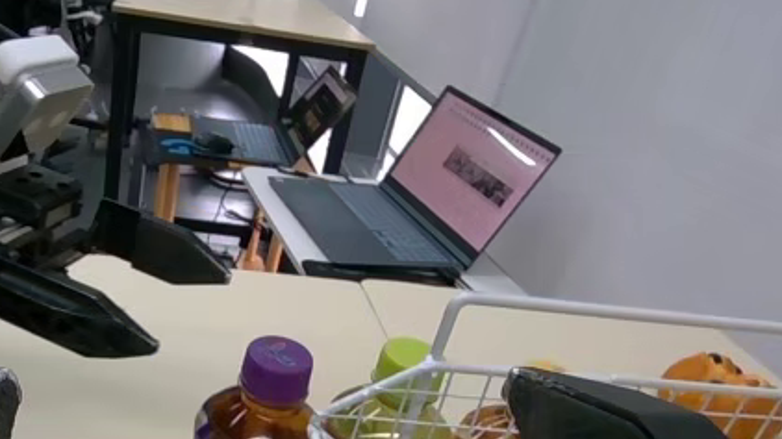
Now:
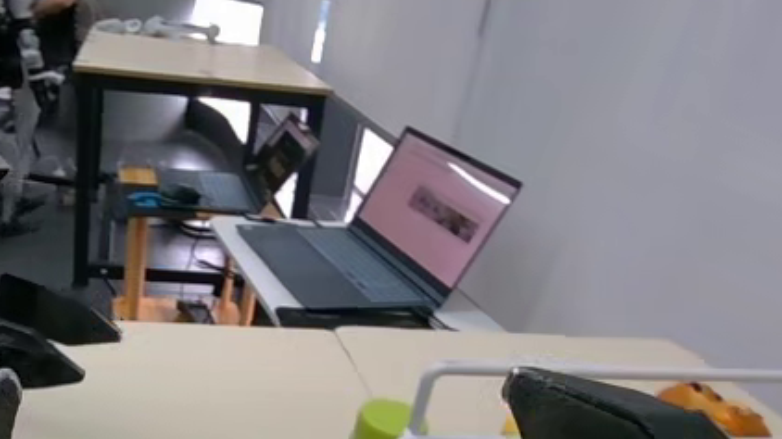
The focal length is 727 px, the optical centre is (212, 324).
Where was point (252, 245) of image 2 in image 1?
[283, 198]
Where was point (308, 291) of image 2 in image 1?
[336, 246]
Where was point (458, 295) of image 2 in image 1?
[485, 259]
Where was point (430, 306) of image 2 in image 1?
[457, 268]
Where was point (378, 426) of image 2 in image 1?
[399, 362]
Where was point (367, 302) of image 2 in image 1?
[394, 261]
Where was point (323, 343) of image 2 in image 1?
[349, 293]
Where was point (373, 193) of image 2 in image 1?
[407, 152]
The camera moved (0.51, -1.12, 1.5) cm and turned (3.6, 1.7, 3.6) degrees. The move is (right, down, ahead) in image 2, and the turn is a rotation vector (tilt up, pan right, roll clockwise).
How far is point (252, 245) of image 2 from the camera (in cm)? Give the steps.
Match in image 1: (283, 198)
Lens distortion: small
Corrected for the turn = (283, 198) rotated by (-3.6, -1.7, -3.6) degrees = (254, 241)
Shift in y = 241 - 245 = -4 px, too small to triangulate
Estimated depth ≈ 124.3 cm
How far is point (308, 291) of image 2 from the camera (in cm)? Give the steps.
Match in image 1: (336, 246)
Lens distortion: small
Corrected for the turn = (336, 246) rotated by (-3.6, -1.7, -3.6) degrees = (310, 285)
Shift in y = 285 - 291 = -6 px, too small to triangulate
Estimated depth ≈ 109.2 cm
